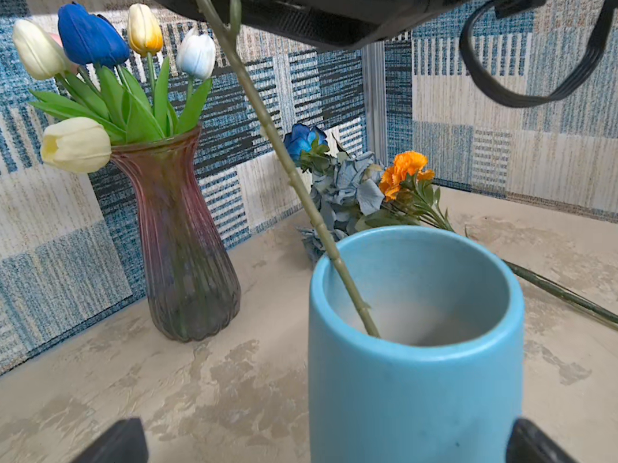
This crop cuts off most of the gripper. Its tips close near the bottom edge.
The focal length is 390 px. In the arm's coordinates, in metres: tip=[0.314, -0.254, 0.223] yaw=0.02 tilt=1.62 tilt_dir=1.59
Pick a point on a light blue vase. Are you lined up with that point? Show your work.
Light blue vase: at (414, 411)
Spot straight below the gripper: below the picture
Error right in the picture ≈ 0.026 m
Error up in the picture ≈ 0.012 m
Picture right, in the arm's axes = (cos(yaw), sin(yaw)) = (cos(0.02), sin(0.02)) = (1.000, 0.020)
Picture up, in the arm's axes = (-sin(yaw), cos(yaw)) = (-0.020, 1.000)
Move = error right * picture right + error up * picture up = 0.026 * (1.000, 0.020) + 0.012 * (-0.020, 1.000) = (0.026, 0.013) m
New position = tip + move = (0.314, -0.254) + (0.026, 0.013) = (0.340, -0.241) m
Length of the move = sqrt(0.026^2 + 0.013^2) = 0.029 m
Lined up (within 0.02 m)? 0.029 >= 0.02, so no
